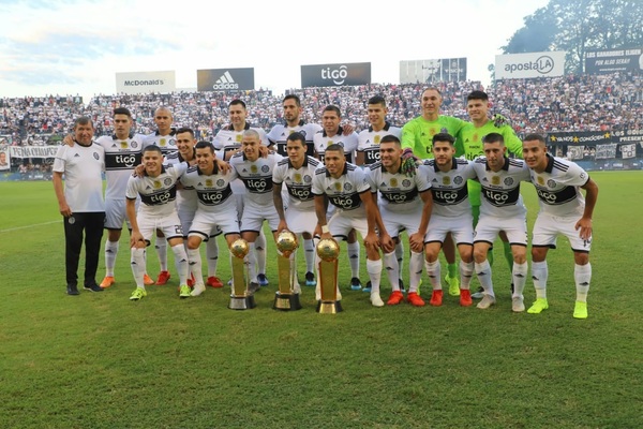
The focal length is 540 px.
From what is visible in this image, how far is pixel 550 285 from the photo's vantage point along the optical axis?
253 inches

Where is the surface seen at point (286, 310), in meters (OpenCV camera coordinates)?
(-0.36, 0.99, 5.58)

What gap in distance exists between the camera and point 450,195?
19.2ft

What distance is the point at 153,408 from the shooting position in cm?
336

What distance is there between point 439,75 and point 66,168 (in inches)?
1835

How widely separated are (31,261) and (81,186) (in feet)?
10.0

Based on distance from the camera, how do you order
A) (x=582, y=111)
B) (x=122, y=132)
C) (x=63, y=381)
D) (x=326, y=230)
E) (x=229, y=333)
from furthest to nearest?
(x=582, y=111) > (x=122, y=132) > (x=326, y=230) > (x=229, y=333) > (x=63, y=381)

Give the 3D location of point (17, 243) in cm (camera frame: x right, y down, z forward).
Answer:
(-603, 58, 1077)

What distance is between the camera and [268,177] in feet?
21.8

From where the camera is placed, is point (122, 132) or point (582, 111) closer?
point (122, 132)

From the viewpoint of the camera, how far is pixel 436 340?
449cm

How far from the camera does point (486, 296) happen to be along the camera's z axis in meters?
5.56

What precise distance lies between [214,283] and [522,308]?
366cm

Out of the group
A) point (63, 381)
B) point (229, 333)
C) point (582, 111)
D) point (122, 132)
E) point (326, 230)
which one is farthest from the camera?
point (582, 111)

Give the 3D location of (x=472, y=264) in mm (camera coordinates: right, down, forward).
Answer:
(1586, 525, 5715)

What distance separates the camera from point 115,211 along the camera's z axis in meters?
7.07

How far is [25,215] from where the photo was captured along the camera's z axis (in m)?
16.4

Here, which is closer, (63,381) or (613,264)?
(63,381)

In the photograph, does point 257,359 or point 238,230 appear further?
point 238,230

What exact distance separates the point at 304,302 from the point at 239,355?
1747mm

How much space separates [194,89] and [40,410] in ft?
176

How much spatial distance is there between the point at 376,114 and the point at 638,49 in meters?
49.6

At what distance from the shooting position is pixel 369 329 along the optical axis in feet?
15.9
